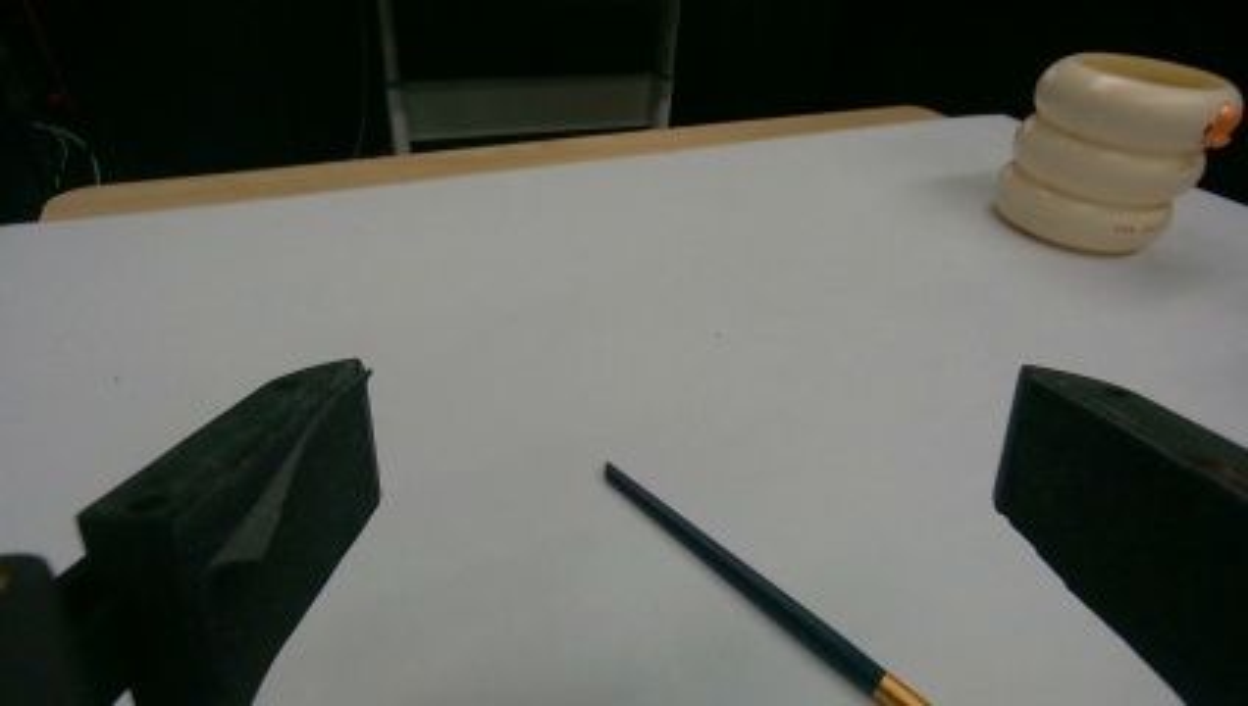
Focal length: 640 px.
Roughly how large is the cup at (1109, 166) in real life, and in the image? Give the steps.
True size ≈ 12.9 cm
Opposite edges: (1074, 247), (1156, 59)
Size in the image = √((1156 - 1074)² + (247 - 59)²) = 205 px
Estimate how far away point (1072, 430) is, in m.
0.079
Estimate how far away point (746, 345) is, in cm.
30.1
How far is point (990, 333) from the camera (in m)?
0.326
